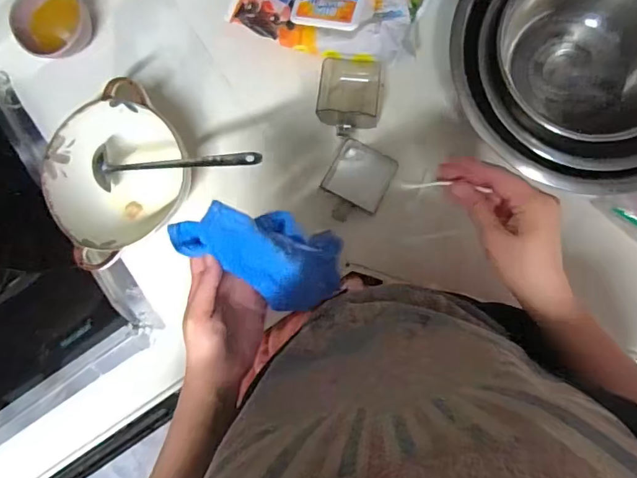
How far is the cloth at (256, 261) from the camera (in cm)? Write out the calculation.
Edge pixels: (170, 224), (330, 297)
True size: about 17.7 cm
Size in pixels = sqrt((330 - 170)^2 + (297 - 224)^2) = 176 px
Focal length: about 450 px
Depth = focal length * true size / size in pixels = 450 * 17.7 / 176 = 45.3 cm
